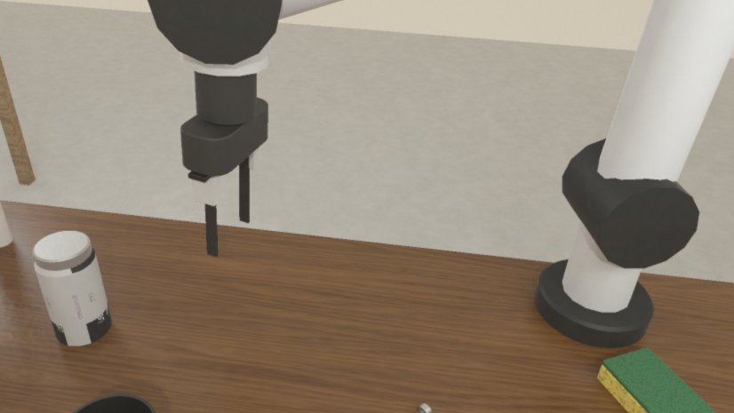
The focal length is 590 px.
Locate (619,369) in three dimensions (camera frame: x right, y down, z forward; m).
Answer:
(0.282, 0.182, 0.670)

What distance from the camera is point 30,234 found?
873mm

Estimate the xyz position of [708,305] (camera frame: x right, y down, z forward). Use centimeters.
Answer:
(46.3, 13.5, 81.6)

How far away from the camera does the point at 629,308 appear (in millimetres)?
750

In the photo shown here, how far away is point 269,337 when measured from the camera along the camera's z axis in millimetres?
722

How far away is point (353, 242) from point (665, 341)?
0.44 metres

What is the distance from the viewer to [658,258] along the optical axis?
0.68 meters

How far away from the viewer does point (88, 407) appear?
0.53 meters

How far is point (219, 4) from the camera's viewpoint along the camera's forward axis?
487 millimetres

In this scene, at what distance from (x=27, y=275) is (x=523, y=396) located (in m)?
0.66

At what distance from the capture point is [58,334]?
682mm

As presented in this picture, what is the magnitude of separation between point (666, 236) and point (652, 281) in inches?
8.67

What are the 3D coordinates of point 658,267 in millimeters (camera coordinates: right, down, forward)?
(1163, 245, 2403)

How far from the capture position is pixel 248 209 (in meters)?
0.71

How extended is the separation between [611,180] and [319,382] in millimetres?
395

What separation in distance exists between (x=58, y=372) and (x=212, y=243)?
22.9 cm

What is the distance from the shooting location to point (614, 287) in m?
0.72

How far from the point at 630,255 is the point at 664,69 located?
8.15 inches
